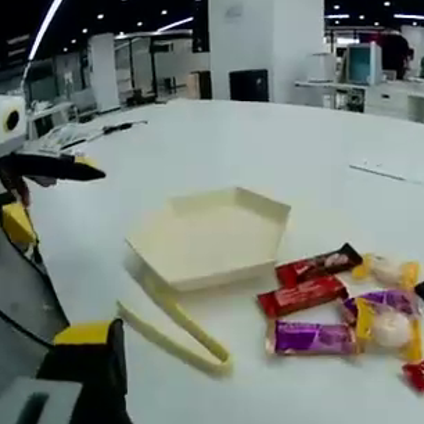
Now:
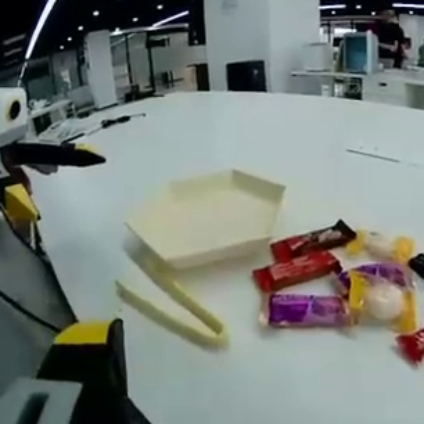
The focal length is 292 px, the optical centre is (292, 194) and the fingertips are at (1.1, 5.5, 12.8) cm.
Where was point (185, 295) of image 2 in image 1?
[187, 319]
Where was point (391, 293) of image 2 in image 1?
[398, 321]
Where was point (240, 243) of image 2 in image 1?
[245, 267]
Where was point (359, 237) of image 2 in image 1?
[365, 262]
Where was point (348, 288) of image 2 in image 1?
[355, 316]
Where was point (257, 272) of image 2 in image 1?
[261, 296]
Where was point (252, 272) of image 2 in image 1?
[257, 296]
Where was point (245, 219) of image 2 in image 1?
[249, 241]
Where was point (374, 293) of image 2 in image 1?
[381, 321]
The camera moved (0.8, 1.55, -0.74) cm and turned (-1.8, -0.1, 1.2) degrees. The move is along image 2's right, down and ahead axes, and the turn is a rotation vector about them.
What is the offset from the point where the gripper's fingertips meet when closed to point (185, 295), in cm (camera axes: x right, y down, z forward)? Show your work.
Same point in image 1: (187, 319)
Lens distortion: too large to triangulate
Depth by eye ≈ 26.3 cm
Right of the camera ≈ -10.6 cm
Down from the camera ≈ 10.0 cm
From the fingertips = (right, down, depth) − fingertips = (-10.6, 10.0, 26.3) − (1.1, 5.5, 12.8) = (-11.7, 4.5, 13.5) cm
Between the fingers? no
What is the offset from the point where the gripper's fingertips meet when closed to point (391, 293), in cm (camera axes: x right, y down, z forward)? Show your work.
Same point in image 1: (398, 321)
Lens distortion: too large to triangulate
Depth by eye ≈ 24.1 cm
Right of the camera ≈ 8.8 cm
Down from the camera ≈ 8.8 cm
From the fingertips = (right, down, depth) − fingertips = (8.8, 8.8, 24.1) − (1.1, 5.5, 12.8) = (7.7, 3.3, 11.3) cm
Between the fingers? no
